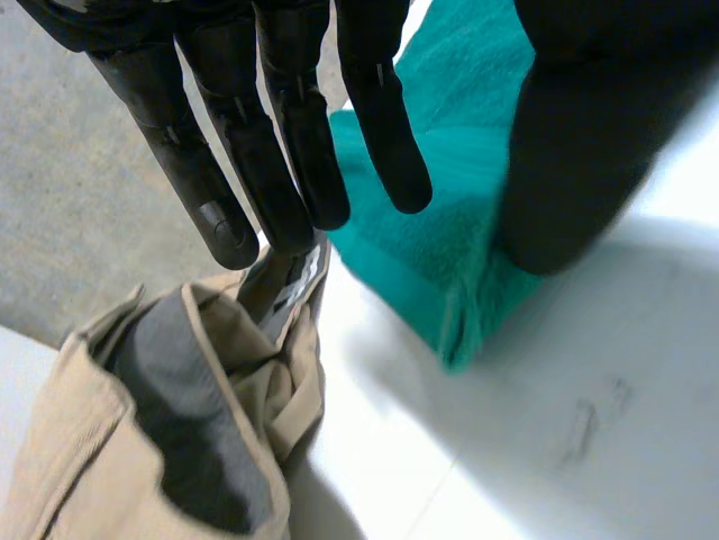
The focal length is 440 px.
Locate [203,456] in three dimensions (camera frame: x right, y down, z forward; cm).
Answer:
(-5.3, 6.2, 14.9)

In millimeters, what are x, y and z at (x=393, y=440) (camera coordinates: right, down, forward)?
(12, 61, 160)

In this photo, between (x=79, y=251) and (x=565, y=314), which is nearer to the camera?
(x=565, y=314)

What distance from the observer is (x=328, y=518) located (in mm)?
160

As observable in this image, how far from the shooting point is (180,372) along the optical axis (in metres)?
0.16

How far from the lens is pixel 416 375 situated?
172 millimetres

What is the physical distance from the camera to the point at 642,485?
0.10 meters

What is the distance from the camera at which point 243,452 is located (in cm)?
14.2

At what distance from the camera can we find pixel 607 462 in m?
0.10

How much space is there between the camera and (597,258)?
14.0 cm

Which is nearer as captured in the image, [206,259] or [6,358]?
[6,358]

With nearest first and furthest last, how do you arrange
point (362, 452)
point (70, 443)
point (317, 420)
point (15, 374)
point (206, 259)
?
point (70, 443) < point (362, 452) < point (317, 420) < point (15, 374) < point (206, 259)

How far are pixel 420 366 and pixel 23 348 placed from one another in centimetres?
56.6

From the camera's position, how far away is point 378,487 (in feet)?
0.50

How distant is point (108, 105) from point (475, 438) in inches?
23.54

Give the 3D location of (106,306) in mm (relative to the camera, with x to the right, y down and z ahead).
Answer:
(-341, 44, 586)

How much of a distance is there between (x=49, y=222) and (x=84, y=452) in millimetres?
545

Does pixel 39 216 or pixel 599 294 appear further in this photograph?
pixel 39 216

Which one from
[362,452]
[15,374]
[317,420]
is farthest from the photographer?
[15,374]

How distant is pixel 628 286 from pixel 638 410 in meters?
0.04

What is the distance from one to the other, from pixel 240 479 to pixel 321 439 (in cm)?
6.1

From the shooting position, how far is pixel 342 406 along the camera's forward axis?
0.19 meters

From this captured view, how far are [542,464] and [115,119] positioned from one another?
0.61 meters
